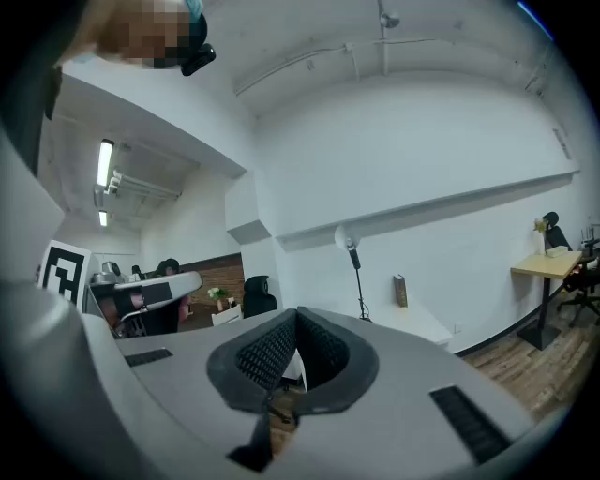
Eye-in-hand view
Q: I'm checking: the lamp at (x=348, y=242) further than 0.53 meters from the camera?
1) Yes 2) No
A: 1
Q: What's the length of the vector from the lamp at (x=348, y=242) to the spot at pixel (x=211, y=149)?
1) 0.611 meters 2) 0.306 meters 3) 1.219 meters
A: 3
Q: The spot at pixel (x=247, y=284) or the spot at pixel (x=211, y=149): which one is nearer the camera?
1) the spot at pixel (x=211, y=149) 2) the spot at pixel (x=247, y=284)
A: 1
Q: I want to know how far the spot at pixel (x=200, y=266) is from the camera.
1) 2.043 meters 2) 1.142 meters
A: 1
